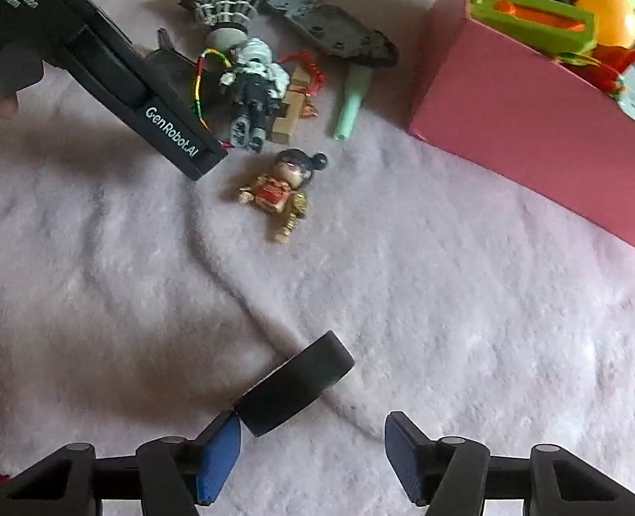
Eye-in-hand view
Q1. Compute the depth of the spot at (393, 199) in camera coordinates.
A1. Around 232 millimeters.

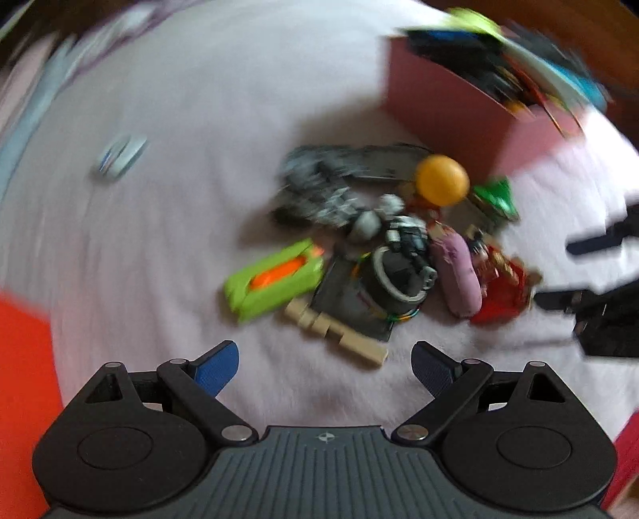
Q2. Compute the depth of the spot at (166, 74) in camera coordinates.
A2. Around 422 millimeters.

